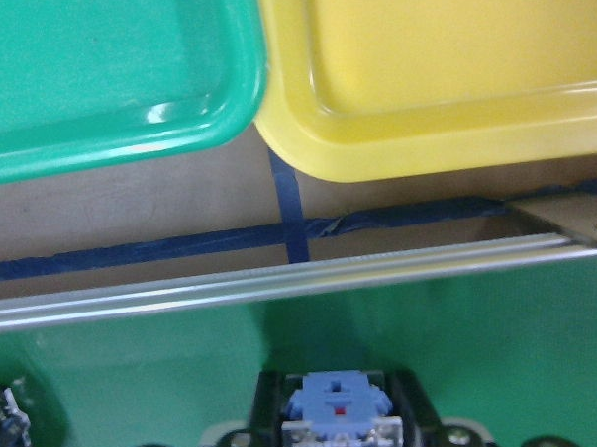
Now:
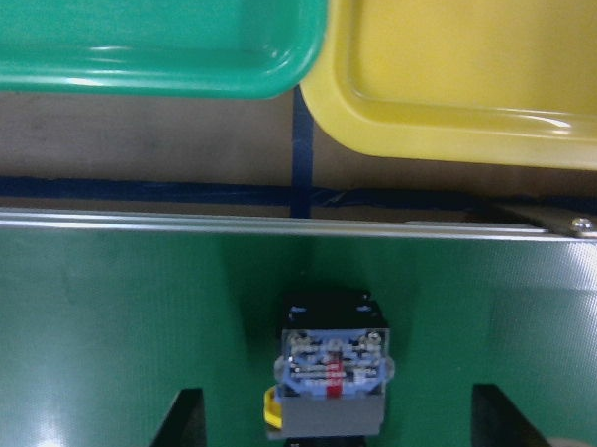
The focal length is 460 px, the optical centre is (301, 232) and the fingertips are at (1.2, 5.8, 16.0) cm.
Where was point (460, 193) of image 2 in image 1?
[475, 196]
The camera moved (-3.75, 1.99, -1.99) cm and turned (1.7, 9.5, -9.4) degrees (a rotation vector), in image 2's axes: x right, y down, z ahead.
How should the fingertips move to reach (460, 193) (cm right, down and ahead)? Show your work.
Match in image 1: (475, 196)
Lens distortion: small
Corrected for the turn = (475, 196) rotated by (-1.7, -9.5, 9.4) degrees = (395, 232)
Disparity in x = 395 - 460 = -65 px
Pixels from centre = 395 - 301 = 94 px
Depth = (focal length × move right - pixels from centre × move ahead) / disparity = (460 × (-3.75) - 94 × (-1.99)) / (-65) = (-1725 - (-187.06)) / (-65) = -1537.94 / (-65) = 23.7 cm
Right of the camera = (x - centre x) × depth / focal length = (460 - 301) × 23.7 / 460 = 8.2 cm
Down from the camera = (y - centre y) × depth / focal length = (193 - 232) × 23.7 / 460 = -2.0 cm
From the fingertips = (right, down, depth) - fingertips = (8.2, -2.0, 23.7) - (1.2, 5.8, 16.0) = (7.0, -7.8, 7.7) cm
Between the fingers? no
